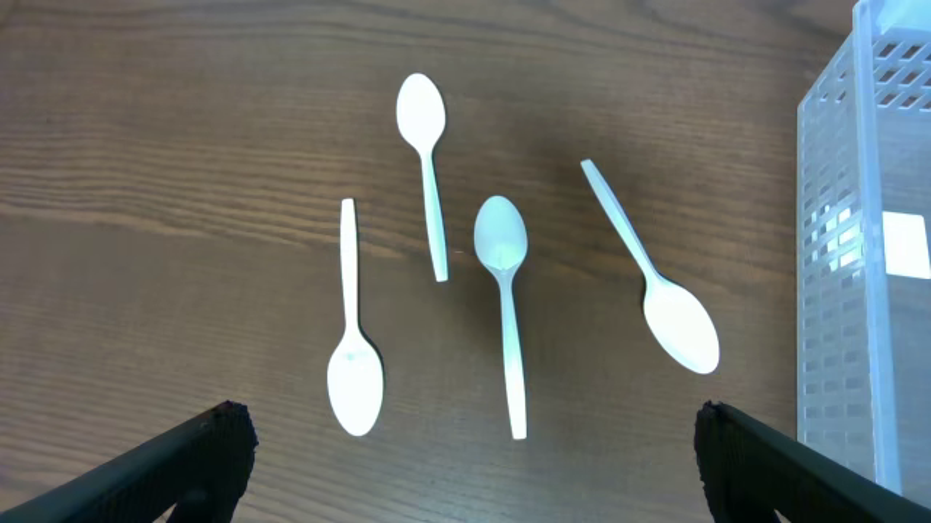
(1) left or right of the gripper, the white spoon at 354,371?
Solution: Left.
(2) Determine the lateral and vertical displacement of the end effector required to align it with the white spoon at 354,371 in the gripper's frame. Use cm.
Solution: Left 7.6 cm and down 13.3 cm.
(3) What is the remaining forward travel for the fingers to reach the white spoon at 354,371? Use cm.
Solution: 18.2 cm.
